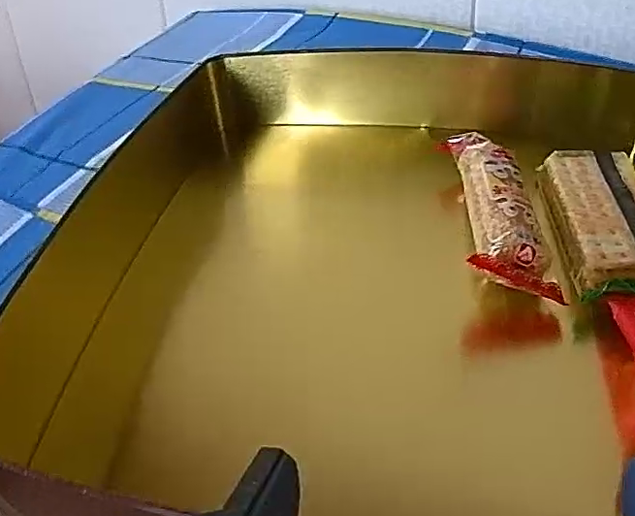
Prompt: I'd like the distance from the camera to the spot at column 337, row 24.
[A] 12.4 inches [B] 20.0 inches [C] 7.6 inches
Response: [B] 20.0 inches

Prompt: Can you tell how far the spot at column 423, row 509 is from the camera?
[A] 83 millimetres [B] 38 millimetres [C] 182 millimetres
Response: [C] 182 millimetres

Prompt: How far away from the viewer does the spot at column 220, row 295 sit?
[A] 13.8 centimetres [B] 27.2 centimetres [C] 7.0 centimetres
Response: [B] 27.2 centimetres

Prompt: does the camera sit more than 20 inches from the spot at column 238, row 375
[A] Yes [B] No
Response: [B] No

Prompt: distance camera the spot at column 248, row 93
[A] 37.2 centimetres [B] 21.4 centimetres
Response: [A] 37.2 centimetres

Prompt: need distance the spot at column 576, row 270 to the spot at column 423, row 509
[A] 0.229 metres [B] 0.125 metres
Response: [B] 0.125 metres

